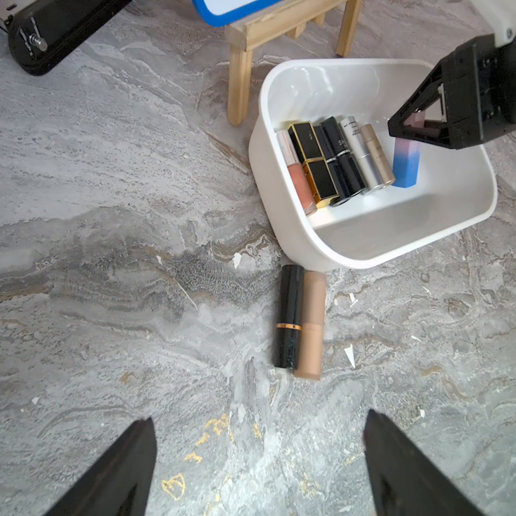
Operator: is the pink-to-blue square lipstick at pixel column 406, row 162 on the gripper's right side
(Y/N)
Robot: Y
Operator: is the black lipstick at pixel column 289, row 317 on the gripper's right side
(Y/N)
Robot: Y
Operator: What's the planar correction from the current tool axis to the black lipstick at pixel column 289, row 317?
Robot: 2.3 cm right; 4.9 cm down
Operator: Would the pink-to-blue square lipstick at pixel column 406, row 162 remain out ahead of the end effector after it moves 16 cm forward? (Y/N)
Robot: Y
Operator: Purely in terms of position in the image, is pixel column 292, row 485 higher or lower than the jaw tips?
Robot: lower
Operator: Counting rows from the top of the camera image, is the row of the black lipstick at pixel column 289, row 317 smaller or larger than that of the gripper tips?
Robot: smaller
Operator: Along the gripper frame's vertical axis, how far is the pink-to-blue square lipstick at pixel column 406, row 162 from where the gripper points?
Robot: 4.2 cm up
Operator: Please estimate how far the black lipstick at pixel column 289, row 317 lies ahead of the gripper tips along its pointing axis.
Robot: approximately 12.2 cm
